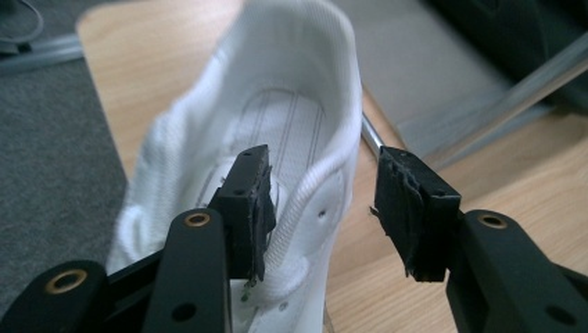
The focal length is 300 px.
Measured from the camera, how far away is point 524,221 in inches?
8.89

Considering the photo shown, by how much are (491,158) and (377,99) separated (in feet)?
0.346

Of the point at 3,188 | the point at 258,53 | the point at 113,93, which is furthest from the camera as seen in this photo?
the point at 3,188

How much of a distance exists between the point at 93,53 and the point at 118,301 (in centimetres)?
21.3

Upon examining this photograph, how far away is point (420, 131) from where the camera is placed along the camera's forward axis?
23.4 cm

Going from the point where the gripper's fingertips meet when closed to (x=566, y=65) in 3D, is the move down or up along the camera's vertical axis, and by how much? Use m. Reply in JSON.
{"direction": "up", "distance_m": 0.036}

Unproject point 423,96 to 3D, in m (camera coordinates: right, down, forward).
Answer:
(0.108, -0.058, 0.250)

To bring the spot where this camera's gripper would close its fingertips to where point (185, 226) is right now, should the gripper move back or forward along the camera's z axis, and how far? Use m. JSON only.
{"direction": "back", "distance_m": 0.042}

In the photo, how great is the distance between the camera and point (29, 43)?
935 millimetres

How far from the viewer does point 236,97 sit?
0.190 metres

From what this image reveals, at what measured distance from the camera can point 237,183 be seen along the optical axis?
0.269 feet

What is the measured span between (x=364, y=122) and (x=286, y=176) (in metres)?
0.077

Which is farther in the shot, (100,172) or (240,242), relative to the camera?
(100,172)

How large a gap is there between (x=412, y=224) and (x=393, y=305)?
126 millimetres

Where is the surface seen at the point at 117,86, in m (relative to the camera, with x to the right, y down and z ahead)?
(-0.121, -0.055, 0.205)

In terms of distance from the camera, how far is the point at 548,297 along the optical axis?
0.050 metres

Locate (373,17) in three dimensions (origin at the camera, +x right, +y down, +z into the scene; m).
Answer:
(0.074, -0.138, 0.278)

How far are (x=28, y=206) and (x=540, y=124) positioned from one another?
1.032 m

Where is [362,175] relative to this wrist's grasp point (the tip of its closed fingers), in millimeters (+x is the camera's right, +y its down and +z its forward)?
(38, 4, 101)

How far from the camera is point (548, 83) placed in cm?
10.8

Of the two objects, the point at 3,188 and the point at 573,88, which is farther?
the point at 3,188

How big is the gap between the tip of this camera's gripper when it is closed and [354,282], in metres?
0.103

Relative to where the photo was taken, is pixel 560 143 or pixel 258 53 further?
pixel 560 143

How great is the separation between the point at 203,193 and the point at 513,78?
0.971 ft

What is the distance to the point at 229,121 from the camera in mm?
192

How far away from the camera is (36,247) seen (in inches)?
28.62

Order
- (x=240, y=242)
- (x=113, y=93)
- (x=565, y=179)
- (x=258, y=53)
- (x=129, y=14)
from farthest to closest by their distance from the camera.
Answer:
(x=565, y=179) → (x=129, y=14) → (x=113, y=93) → (x=258, y=53) → (x=240, y=242)
